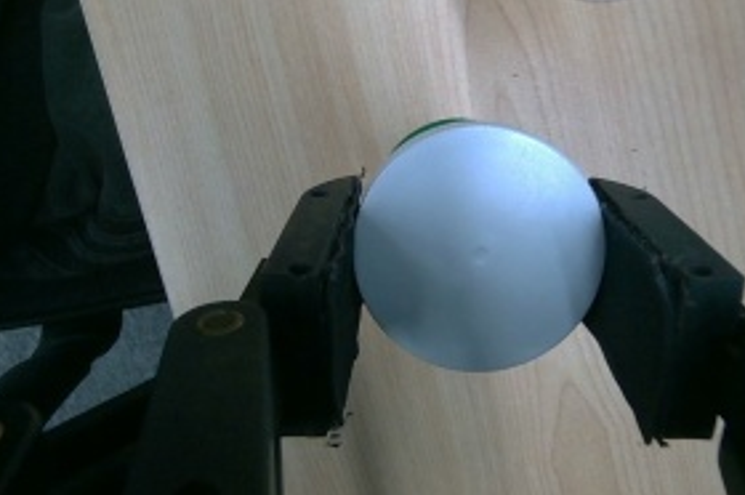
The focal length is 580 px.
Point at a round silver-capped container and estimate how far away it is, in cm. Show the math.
Pixel: (477, 248)
Edge pixels: (355, 246), (605, 246)
Size in the image = 605 - 355 = 250 px
Physical size ≈ 3.8 cm
Depth = focal length * physical size / size in the image = 580 * 3.8 / 250 = 8.8 cm
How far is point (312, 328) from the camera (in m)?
0.073
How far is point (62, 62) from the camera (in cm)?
28.2
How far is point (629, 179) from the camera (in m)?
0.205
